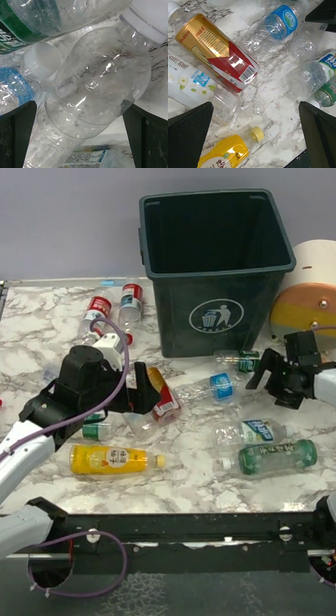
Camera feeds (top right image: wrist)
Input: Tell me whether the white-labelled bottle at column 172, row 75 sits left of the fingers. Reply YES or NO.
Output: YES
Input: Distance, please: fingertips to the marble at column 256, row 108. A rough figure will do. Tell me briefly.
Output: That's about 19 centimeters.
Input: how much further does the gripper need to advance to be level with the white-labelled bottle at column 172, row 75
A rough figure will do. Tell me briefly.
Output: 7 centimeters more.
